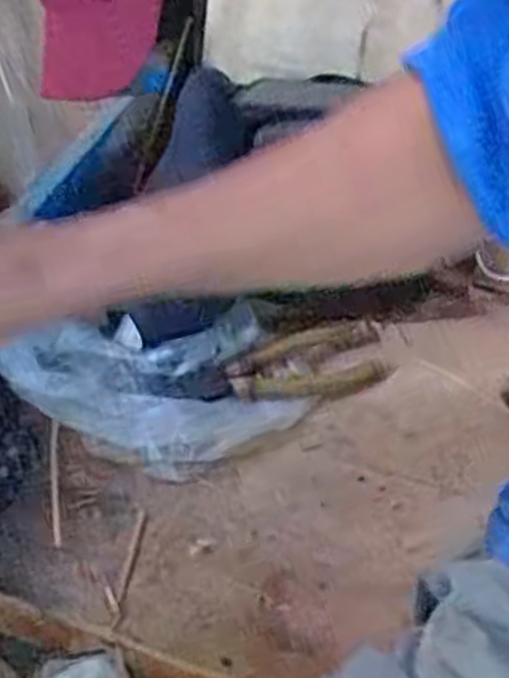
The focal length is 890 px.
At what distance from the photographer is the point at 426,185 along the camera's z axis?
387mm

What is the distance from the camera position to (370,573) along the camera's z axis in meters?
0.53

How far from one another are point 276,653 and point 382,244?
0.25 meters

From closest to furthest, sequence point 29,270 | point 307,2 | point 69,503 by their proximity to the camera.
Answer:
point 29,270 → point 69,503 → point 307,2

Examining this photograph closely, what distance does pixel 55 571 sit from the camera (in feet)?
1.78

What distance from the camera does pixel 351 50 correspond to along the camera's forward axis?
2.327 ft

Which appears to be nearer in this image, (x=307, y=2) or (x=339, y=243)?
(x=339, y=243)

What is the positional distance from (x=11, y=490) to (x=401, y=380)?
27.9 cm

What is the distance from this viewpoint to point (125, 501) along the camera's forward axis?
0.57 meters

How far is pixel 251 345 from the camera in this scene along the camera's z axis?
62.7cm

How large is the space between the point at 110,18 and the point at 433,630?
22.70 inches

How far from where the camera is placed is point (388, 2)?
0.69m

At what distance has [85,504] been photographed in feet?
1.86

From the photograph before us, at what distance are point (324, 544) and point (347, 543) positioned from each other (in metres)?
0.01

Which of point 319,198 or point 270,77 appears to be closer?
point 319,198

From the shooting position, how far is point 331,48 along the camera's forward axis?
0.71 m

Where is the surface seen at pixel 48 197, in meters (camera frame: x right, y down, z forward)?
(-0.151, -0.104, 0.673)

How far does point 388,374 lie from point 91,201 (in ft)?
0.85

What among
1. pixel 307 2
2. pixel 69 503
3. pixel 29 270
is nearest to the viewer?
pixel 29 270

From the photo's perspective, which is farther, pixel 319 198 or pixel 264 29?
pixel 264 29

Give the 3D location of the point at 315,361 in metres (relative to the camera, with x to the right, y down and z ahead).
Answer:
(0.045, 0.017, 0.658)

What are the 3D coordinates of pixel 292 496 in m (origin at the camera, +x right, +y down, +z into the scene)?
(0.025, 0.102, 0.573)

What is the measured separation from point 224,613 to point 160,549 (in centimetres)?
6.0
